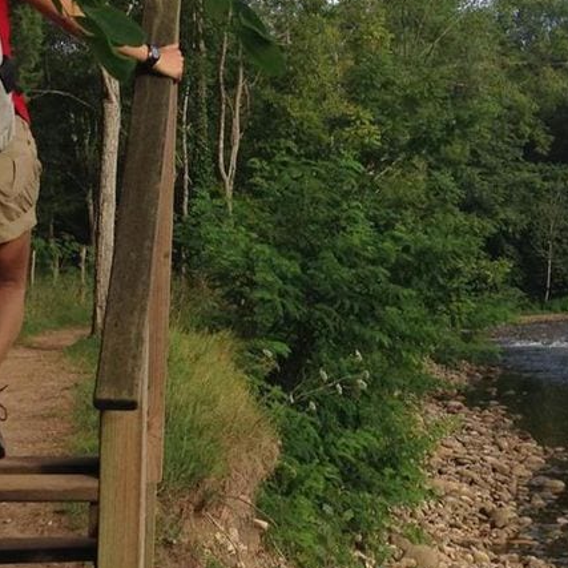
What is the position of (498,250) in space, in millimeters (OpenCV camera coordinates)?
(6631, -1029, 38592)

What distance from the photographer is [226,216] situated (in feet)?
38.3

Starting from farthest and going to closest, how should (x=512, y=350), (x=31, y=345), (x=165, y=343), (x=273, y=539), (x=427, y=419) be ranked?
(x=512, y=350), (x=427, y=419), (x=31, y=345), (x=273, y=539), (x=165, y=343)

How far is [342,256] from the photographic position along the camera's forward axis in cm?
1072

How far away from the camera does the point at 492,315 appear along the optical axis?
13.4 metres

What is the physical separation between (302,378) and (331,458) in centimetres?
103

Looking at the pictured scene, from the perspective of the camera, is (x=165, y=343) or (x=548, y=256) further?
(x=548, y=256)

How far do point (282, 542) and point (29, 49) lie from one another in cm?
1456

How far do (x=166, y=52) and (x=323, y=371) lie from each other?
6.91 m

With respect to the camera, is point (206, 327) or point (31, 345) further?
point (31, 345)

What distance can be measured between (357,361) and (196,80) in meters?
11.6

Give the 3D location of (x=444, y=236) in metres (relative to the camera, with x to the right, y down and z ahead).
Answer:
(1.52, -0.45, 11.79)

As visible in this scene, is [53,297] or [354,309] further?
[53,297]

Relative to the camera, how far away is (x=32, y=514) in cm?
563

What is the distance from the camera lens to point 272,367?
981cm

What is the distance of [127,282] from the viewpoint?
277 cm

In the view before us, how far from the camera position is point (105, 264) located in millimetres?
13079

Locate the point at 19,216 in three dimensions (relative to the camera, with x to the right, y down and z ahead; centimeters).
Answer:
(-64, -17, 309)

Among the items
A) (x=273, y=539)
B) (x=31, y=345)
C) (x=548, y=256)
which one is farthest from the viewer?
(x=548, y=256)

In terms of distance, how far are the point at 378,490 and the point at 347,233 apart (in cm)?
235

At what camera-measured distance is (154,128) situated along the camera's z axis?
311 cm

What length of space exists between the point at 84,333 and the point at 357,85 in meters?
7.17

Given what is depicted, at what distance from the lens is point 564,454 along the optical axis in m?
15.6
